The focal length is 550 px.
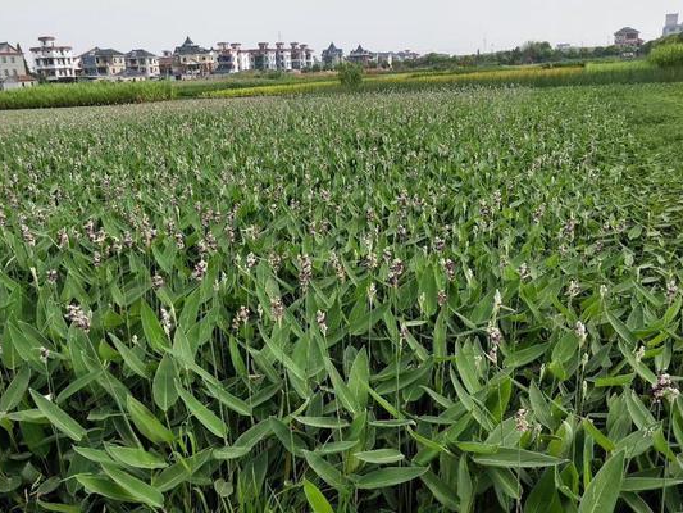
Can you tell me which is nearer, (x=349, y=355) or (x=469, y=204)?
(x=349, y=355)

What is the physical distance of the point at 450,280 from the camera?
245cm

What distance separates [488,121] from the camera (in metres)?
9.79

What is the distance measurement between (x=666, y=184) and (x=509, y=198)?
213 cm

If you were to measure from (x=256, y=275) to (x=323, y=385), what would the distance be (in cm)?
77

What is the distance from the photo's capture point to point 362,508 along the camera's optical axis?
162 cm

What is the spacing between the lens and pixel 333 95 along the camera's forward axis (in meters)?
22.7

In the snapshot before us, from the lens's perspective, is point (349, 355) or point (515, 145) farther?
point (515, 145)

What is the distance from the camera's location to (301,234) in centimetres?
353

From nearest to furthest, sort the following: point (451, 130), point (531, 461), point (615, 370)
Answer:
point (531, 461)
point (615, 370)
point (451, 130)

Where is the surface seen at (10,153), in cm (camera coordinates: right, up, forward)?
(-515, 161, 830)

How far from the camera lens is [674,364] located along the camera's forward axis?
2.21 m

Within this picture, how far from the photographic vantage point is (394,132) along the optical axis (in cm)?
882

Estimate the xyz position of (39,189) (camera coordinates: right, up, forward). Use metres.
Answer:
(-3.18, 0.71, 5.62)

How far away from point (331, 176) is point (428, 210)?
2185 millimetres

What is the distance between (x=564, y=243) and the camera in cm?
329

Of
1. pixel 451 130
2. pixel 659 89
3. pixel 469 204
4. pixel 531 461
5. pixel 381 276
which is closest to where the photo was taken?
pixel 531 461

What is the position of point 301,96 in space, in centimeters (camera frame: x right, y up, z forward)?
(-167, 667, 2293)

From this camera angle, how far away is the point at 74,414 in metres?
1.88

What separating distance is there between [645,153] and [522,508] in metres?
7.27

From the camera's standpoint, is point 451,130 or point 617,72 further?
point 617,72

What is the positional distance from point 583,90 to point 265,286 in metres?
20.9

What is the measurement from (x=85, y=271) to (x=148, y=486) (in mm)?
1850
